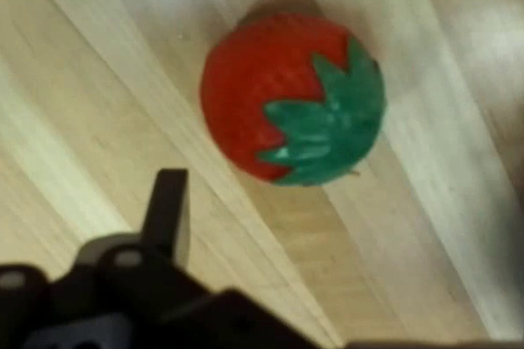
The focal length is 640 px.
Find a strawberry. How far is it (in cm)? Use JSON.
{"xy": [291, 85], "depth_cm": 15.1}
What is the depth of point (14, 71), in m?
0.21
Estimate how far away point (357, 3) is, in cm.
16.9
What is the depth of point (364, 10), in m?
0.17
